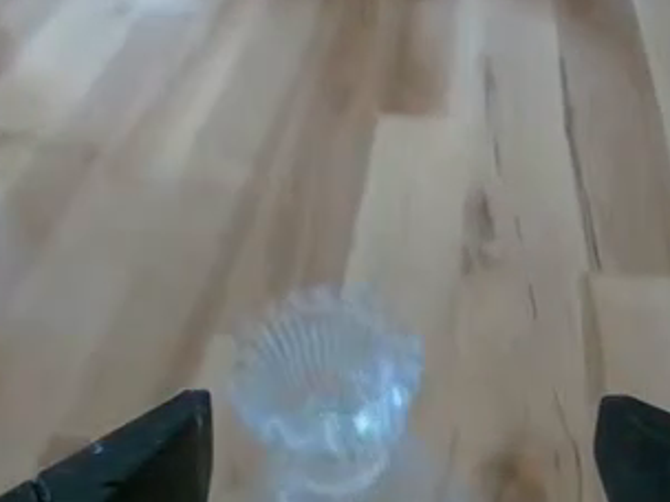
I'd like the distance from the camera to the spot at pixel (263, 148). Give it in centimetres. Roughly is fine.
Approx. 35 centimetres
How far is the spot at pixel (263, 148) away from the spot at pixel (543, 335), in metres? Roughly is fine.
Approx. 0.17 metres
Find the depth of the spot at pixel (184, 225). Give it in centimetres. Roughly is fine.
Approx. 31 centimetres
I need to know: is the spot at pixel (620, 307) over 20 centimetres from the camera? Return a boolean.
True
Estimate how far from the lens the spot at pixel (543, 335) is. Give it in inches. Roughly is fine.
Approx. 10 inches
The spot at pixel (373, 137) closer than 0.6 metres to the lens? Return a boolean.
True
